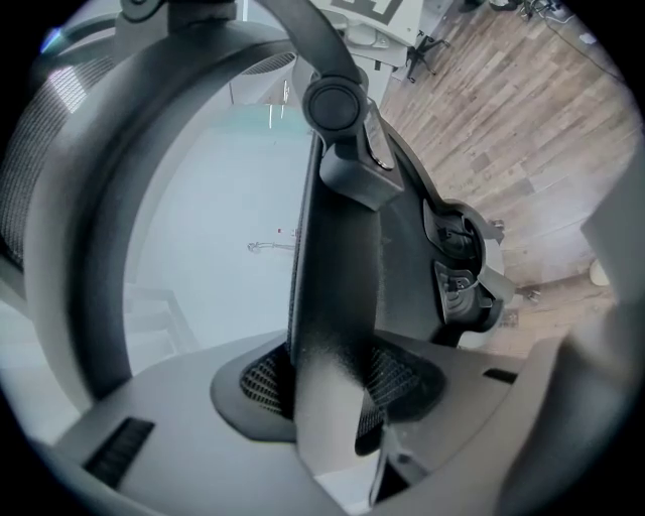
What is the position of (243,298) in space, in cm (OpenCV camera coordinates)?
(-63.9, 33.2, 108.1)

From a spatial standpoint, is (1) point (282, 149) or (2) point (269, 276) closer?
(2) point (269, 276)

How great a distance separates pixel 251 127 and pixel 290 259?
6.499 ft

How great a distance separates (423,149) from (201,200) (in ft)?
7.20

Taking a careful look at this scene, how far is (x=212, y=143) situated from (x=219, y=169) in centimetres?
59.8

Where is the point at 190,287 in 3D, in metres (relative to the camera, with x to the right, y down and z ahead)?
(-1.113, 0.261, 1.008)

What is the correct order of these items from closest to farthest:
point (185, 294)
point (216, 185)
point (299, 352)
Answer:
point (299, 352), point (185, 294), point (216, 185)

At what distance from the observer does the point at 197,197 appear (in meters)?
1.21

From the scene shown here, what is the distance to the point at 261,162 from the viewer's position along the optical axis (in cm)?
145.3

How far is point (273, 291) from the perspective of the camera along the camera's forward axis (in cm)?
114.1

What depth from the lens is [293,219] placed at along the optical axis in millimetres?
1328

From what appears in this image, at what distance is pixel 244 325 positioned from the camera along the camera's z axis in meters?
1.04

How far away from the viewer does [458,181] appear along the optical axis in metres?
0.82

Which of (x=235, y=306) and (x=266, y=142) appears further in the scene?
(x=266, y=142)

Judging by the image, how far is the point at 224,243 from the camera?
1.15 m

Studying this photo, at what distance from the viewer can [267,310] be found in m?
1.10

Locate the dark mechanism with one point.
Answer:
(464, 277)

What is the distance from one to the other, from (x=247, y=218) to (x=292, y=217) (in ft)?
1.34
